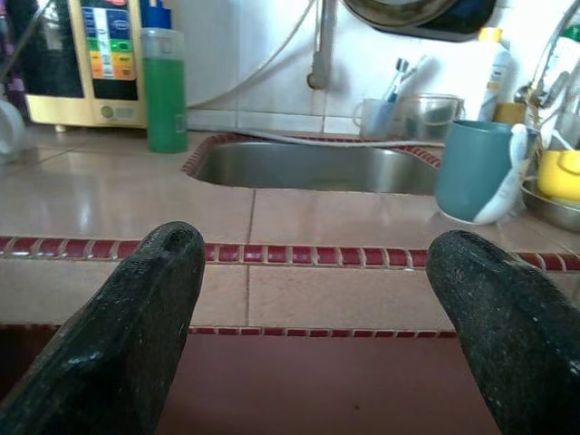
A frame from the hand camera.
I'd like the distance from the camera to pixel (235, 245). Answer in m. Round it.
0.30 m
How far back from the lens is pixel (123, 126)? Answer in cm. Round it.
62 cm
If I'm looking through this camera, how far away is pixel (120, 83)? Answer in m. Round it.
0.59 m
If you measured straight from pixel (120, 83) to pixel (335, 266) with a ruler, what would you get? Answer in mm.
500 mm
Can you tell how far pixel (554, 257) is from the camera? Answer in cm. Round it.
32 cm
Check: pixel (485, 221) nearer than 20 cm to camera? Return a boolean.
false
